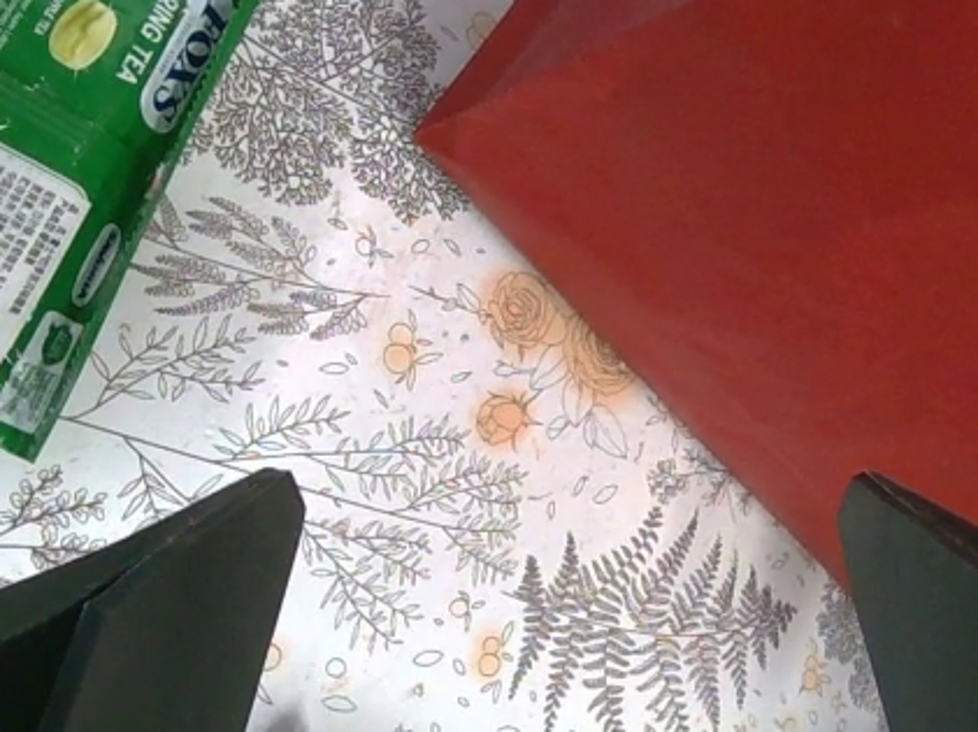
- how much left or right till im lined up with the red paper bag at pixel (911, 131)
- Right by 7.2 cm
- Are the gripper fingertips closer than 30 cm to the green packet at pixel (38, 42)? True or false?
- True
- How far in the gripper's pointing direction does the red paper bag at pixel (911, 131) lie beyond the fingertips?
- Roughly 8.0 cm
